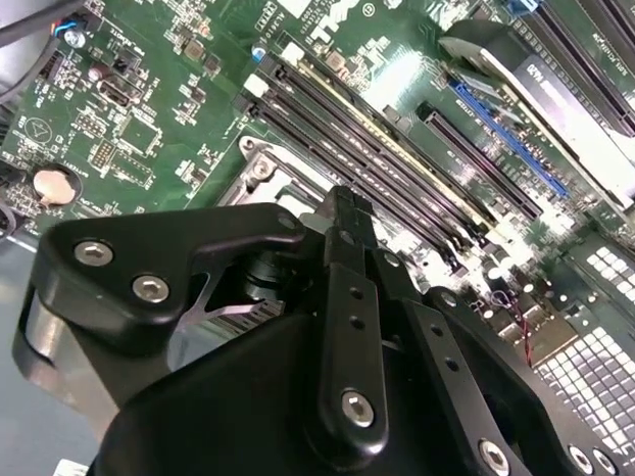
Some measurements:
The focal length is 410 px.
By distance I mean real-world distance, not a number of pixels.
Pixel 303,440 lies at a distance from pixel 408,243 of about 184 mm.
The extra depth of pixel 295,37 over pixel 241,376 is 109 mm.
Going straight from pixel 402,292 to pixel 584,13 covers 165 mm.
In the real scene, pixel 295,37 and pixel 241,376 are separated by 157 mm, point to point.
